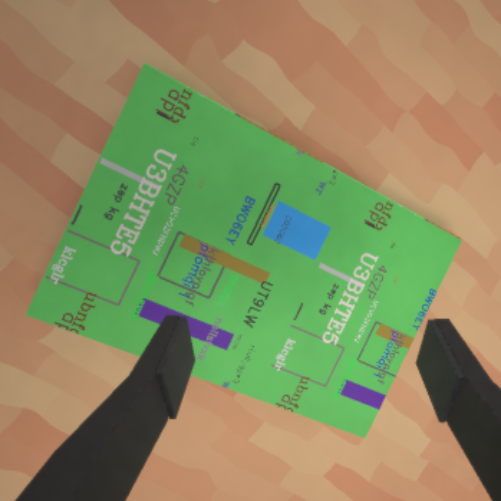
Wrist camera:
Determine if the end effector, advanced 0.04 metres along its pointing direction, would still be short of the book. Write 1 for yes and 0 for no.
1
Q: lateral offset of the book from the end effector's fingertips. Use meters.
0.032 metres left.
What is the remaining forward travel for the fingers to reach the point at <127, 302> (meters)?
Around 0.040 metres.
in gripper-cam coordinates, is the point at <185, 73> an up move or a down move?
Up.
Please say whether the point at <127, 302> lies to the right of the robot's hand. Write 1 for yes and 0 for no.
0
Would you need to slide right to line up with the point at <185, 73>? Write 1 for yes and 0 for no.
0
Given the gripper's current pointing direction, how far ahead of the fingertips is the point at <185, 73> (meters)?
Around 0.107 metres.
